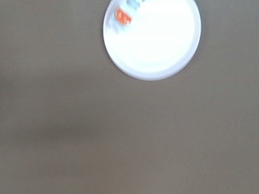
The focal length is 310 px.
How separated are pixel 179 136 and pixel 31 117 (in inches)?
12.48

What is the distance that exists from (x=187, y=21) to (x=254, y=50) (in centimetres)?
14.6

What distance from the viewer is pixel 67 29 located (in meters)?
0.60

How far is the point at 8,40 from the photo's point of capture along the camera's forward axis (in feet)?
1.96

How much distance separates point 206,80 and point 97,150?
0.27m

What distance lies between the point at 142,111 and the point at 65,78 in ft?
0.57

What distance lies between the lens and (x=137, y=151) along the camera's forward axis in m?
0.66

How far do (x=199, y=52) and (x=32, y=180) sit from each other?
45.1cm

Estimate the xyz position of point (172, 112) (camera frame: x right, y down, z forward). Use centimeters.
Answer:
(8.9, 3.2, 64.2)

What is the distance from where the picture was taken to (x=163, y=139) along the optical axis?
65.4 centimetres

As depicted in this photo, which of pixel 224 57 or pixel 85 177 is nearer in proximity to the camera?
pixel 224 57

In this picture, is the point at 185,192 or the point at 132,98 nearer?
the point at 132,98

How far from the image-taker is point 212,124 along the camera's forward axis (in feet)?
2.14

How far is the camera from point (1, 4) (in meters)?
0.58

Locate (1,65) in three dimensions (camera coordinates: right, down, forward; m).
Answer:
(-0.261, -0.065, 0.608)

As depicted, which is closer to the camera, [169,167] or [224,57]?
[224,57]

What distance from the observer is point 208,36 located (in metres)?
0.61

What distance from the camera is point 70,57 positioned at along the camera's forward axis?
61.0 cm

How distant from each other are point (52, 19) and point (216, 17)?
12.49 inches

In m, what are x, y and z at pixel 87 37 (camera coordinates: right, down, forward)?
(-0.084, -0.117, 0.604)

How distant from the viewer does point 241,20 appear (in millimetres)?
609
